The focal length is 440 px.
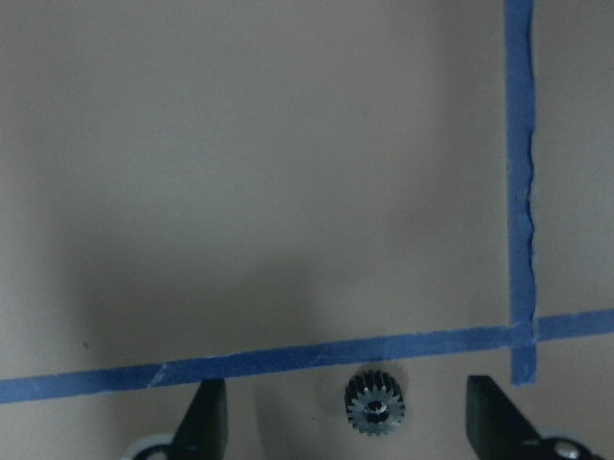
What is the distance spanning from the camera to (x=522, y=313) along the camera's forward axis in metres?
0.17

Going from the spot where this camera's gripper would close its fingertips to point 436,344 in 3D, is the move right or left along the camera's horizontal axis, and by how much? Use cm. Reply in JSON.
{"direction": "right", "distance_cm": 3.6}

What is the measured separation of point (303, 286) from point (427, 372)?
5.9cm

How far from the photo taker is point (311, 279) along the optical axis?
0.532 feet

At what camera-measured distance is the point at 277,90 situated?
148mm

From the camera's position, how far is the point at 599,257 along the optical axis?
0.529 ft

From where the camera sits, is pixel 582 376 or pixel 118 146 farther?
pixel 582 376

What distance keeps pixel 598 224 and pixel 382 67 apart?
0.313ft

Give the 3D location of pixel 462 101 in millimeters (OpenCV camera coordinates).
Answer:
(51, -44, 149)

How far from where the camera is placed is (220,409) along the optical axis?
0.14 m

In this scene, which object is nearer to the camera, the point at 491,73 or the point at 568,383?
the point at 491,73

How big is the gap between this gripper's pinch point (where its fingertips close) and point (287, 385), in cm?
2.4

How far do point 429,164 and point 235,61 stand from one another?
74mm

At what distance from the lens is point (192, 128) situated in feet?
0.49

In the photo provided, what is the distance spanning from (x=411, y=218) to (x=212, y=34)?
0.298 ft

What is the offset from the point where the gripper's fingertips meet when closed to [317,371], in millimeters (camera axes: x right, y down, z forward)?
(-10, -4, 10)

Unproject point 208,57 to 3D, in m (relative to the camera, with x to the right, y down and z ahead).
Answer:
(-0.033, -0.057, 0.145)

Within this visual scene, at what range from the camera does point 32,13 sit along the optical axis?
0.14m

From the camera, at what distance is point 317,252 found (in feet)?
0.53

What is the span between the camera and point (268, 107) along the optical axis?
149mm

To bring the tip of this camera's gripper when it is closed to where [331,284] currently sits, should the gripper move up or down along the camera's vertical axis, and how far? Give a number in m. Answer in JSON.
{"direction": "up", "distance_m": 0.038}

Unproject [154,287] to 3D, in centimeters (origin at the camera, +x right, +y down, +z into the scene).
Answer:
(-5.6, 2.1, 16.3)

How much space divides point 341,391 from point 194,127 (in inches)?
4.41

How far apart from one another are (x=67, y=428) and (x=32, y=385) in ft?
0.07
